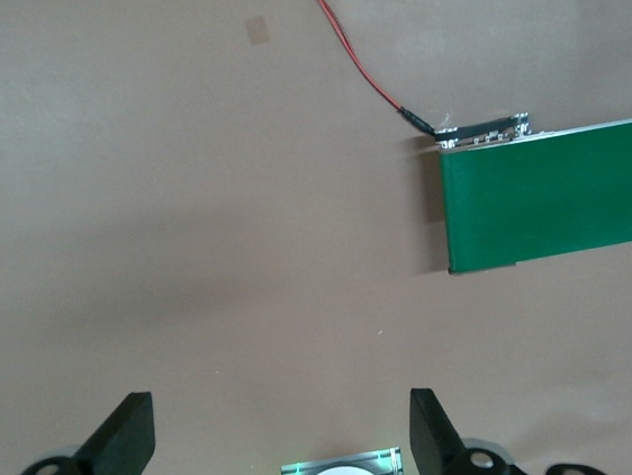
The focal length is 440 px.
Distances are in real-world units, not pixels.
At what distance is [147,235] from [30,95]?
0.222 metres

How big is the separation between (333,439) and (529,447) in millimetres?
319

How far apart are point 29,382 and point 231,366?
30.1cm

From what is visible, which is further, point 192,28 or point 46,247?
point 46,247

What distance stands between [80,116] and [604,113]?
673 millimetres

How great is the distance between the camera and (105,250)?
590mm

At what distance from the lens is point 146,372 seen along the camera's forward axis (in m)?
0.643

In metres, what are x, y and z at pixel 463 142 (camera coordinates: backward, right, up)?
(-0.510, 0.173, 0.111)

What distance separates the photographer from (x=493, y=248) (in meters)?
0.536

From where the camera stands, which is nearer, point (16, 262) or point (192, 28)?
point (192, 28)

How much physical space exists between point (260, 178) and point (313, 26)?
0.197 meters

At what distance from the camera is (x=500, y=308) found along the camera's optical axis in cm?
63.8

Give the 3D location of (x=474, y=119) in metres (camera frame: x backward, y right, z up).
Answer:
(-0.563, 0.204, 0.152)

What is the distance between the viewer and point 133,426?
132mm

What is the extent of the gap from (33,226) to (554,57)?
0.713m

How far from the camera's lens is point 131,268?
599mm

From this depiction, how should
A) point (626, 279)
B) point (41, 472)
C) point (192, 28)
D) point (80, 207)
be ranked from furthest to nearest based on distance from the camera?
point (626, 279) → point (80, 207) → point (192, 28) → point (41, 472)

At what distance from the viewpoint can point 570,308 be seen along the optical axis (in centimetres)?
64.2

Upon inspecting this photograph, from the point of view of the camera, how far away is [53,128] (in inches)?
21.40

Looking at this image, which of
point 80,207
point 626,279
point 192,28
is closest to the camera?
point 192,28

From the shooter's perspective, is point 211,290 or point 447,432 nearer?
point 447,432

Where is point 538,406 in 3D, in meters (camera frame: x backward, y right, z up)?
(-0.686, 0.350, -0.267)

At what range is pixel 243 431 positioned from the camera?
0.679 meters
